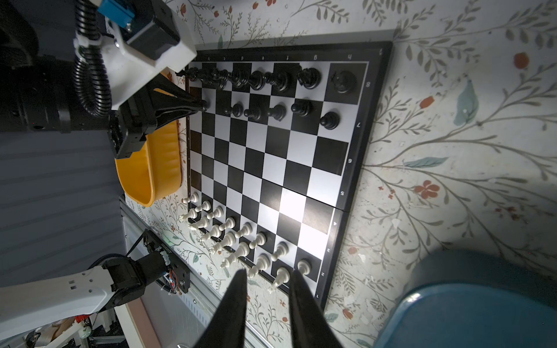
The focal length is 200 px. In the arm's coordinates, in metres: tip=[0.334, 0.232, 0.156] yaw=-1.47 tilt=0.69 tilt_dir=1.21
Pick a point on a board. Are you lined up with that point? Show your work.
Board: at (271, 169)
Going straight down, the gripper lands at: (342, 202)
Offset right in the picture ≈ -0.086 m
Offset up in the picture ≈ 0.023 m
Picture right, in the arm's axes = (cos(yaw), sin(yaw)) = (cos(-1.47), sin(-1.47)) = (0.101, -0.995)
Picture up, in the arm's axes = (-sin(yaw), cos(yaw)) = (0.995, 0.101)
Move = offset right * picture right + offset up * picture up = -0.086 * (0.101, -0.995) + 0.023 * (0.995, 0.101) = (0.014, 0.088) m
Goal = tip + move = (0.334, 0.232) + (0.014, 0.088) = (0.348, 0.320) m
Distance to move = sqrt(0.014^2 + 0.088^2) = 0.089 m
Lined up (within 0.02 m)? 0.089 >= 0.02, so no
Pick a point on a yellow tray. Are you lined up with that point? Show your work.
Yellow tray: at (149, 173)
Going straight down, the gripper lands at: (342, 202)
Offset right in the picture ≈ -0.305 m
Offset up in the picture ≈ 0.002 m
Picture right, in the arm's axes = (cos(yaw), sin(yaw)) = (cos(-1.47), sin(-1.47)) = (0.101, -0.995)
Picture up, in the arm's axes = (-sin(yaw), cos(yaw)) = (0.995, 0.101)
Move = offset right * picture right + offset up * picture up = -0.305 * (0.101, -0.995) + 0.002 * (0.995, 0.101) = (-0.029, 0.304) m
Goal = tip + move = (0.334, 0.232) + (-0.029, 0.304) = (0.305, 0.536) m
Distance to move = sqrt((-0.029)^2 + 0.304^2) = 0.305 m
Lined up (within 0.02 m)? 0.305 >= 0.02, so no
